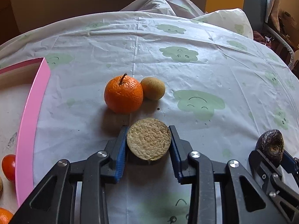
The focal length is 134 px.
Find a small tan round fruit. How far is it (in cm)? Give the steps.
Pixel: (152, 88)
Edges: (150, 77), (156, 100)
Span in the image = sqrt((156 - 150)**2 + (100 - 77)**2) = 24 px
True span ~ 2.5 cm
Depth = focal length * true span / span in the image = 134 * 2.5 / 24 = 14.0 cm
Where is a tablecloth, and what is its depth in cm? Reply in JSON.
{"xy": [216, 63], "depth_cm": 20.6}
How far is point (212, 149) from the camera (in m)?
0.12
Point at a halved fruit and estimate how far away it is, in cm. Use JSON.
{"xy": [148, 139], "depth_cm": 9.8}
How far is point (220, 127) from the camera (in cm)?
13.2
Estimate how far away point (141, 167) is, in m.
0.10
